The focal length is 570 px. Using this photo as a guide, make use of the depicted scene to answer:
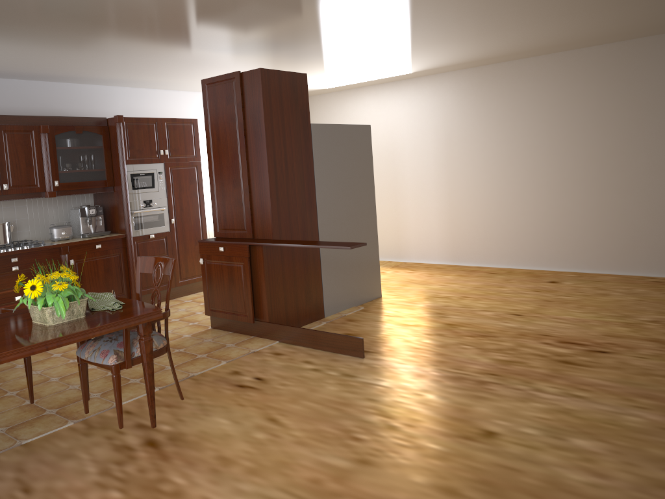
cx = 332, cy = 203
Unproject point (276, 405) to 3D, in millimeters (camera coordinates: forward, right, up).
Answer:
(3348, -328, -1179)

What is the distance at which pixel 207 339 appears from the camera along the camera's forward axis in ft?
15.7

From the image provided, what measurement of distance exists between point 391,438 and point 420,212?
502 centimetres

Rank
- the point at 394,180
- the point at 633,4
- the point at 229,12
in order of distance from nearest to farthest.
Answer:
1. the point at 229,12
2. the point at 633,4
3. the point at 394,180

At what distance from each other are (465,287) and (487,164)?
1.74 m

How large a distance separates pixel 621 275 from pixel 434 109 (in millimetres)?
2944

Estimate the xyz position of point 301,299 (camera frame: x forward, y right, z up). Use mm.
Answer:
(4948, -271, -824)

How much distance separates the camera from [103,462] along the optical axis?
2809mm

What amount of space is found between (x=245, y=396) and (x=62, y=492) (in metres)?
1.17

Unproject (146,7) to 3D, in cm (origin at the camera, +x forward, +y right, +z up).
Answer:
(364, -118, 124)

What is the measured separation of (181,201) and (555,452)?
4.91 m

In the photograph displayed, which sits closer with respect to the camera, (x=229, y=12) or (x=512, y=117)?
(x=229, y=12)

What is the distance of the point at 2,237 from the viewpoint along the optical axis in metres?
5.23

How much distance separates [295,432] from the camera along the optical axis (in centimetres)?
299

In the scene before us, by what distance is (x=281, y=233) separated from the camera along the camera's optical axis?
478 centimetres

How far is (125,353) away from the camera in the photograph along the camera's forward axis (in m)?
2.71

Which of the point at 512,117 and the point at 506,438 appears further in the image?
the point at 512,117

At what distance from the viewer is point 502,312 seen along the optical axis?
5.00 meters

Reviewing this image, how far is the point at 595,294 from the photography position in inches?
213

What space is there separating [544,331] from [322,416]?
209 cm

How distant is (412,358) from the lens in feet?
13.1

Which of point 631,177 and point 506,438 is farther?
point 631,177

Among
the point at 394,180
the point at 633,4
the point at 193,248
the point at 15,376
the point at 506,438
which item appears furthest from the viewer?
the point at 394,180
